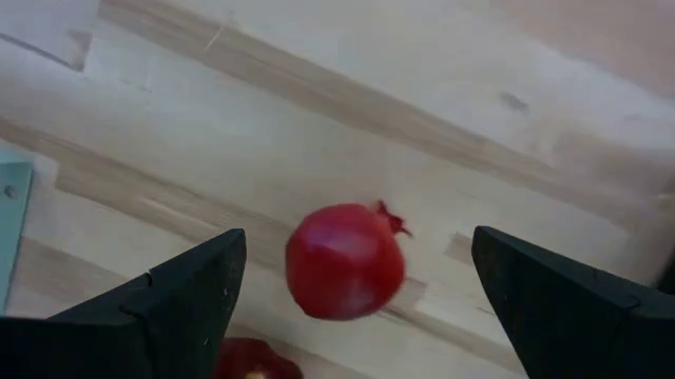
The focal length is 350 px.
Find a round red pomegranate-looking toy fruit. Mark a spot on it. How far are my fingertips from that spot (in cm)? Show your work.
Where the fingertips would meet: at (368, 245), depth ≈ 10.9 cm
Round red pomegranate-looking toy fruit: at (345, 261), depth ≈ 11.9 cm
Ahead = object depth - fingertip depth = 11.9 - 10.9 = 1.0 cm
Right of the fingertips ≈ -0.7 cm
Down from the fingertips ≈ 0.7 cm
Total distance = √(ahead² + right² + down²) = √(1.0² + (-0.7)² + 0.7²) = 1.4 cm
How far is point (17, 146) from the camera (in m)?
0.161
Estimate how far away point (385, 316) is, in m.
0.168
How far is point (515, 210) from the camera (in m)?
0.154
